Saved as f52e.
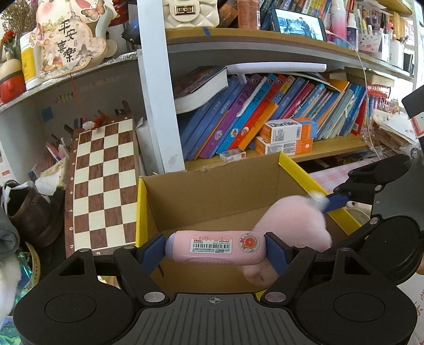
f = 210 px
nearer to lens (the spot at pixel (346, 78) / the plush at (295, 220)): The plush at (295, 220)
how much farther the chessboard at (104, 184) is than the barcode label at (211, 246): 18.8 centimeters
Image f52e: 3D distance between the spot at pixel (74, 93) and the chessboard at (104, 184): 40.2 centimeters
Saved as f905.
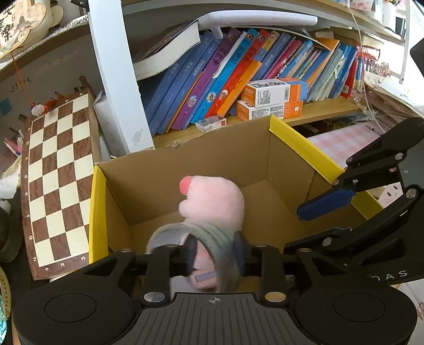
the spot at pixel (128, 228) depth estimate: 26.7 centimeters
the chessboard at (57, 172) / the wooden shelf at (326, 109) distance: 59.9 centimeters
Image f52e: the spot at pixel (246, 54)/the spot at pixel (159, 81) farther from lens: The spot at pixel (246, 54)
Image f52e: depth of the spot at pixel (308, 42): 34.1 centimeters
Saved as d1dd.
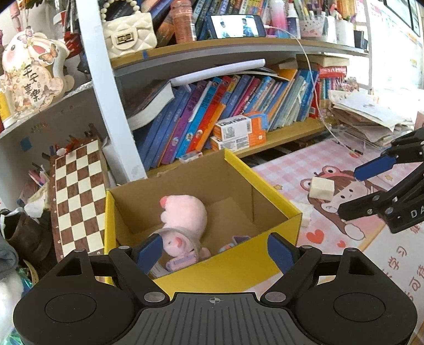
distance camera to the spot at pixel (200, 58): 60.7 centimeters
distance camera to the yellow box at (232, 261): 21.1 centimeters
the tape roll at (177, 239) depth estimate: 30.6 centimeters
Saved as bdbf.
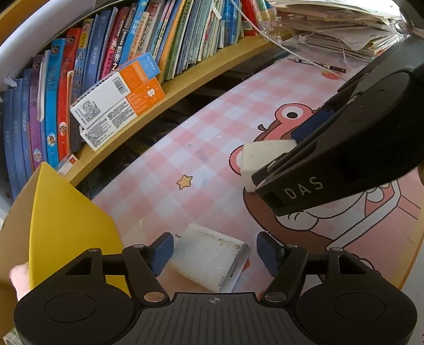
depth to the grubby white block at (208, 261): 14.0 centimeters
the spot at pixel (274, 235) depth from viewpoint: 16.3 centimeters
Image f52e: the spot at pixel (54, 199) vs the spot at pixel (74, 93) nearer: The spot at pixel (54, 199)
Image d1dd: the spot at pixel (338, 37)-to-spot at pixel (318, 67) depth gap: 13.8 centimeters
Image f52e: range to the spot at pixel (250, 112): 46.8 centimeters
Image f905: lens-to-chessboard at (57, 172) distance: 23.4 centimeters
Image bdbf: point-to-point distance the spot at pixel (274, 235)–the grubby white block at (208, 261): 6.1 centimeters
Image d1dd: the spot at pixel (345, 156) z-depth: 52.4 centimeters
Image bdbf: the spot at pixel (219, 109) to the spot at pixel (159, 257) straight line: 25.2 centimeters
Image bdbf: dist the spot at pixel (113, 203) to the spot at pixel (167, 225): 10.3 centimeters
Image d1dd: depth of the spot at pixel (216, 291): 23.4 centimeters
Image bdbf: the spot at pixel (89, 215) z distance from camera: 18.5 centimeters
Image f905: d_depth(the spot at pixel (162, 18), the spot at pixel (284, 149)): 14.9 centimeters
